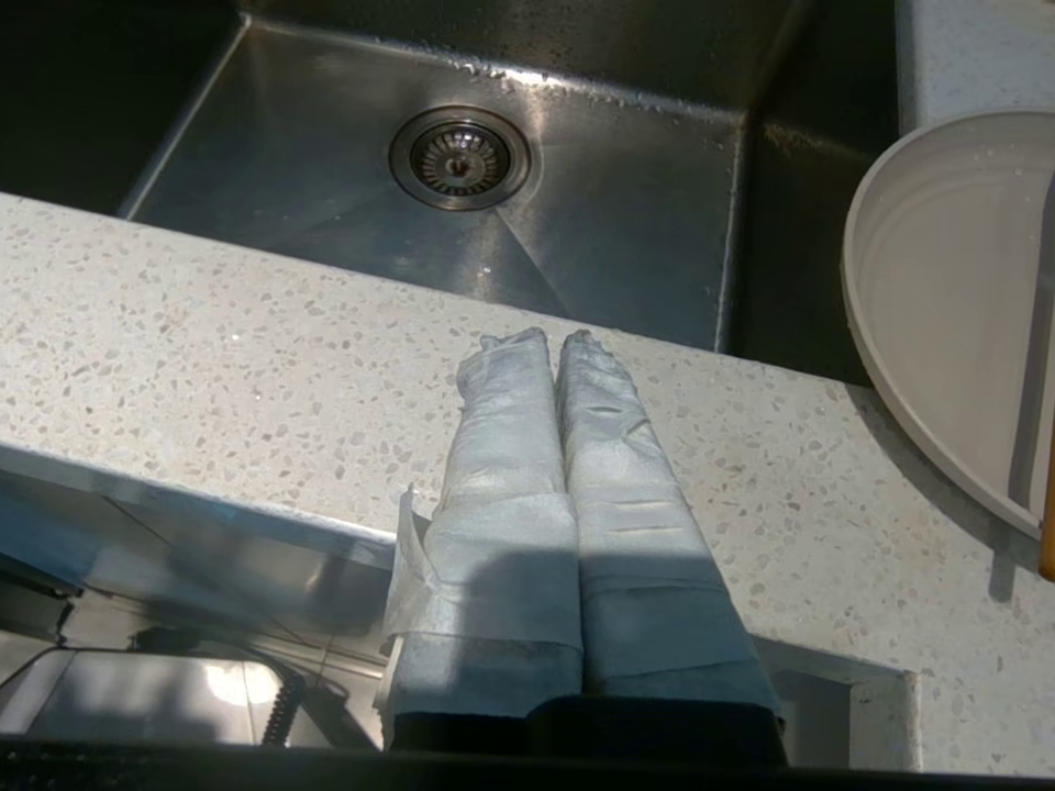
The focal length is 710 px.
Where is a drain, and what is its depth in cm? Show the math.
Pixel: (461, 163)
Edge pixels: (390, 158), (529, 158)
Span in the image = 529 - 390 = 139 px
Physical span ≈ 11.8 cm
Depth = focal length · physical span / span in the image = 710 · 11.8 / 139 = 60.3 cm
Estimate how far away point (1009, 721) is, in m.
0.225
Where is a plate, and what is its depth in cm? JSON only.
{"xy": [964, 199], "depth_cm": 30.1}
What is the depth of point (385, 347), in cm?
27.4
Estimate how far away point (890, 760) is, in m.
0.226
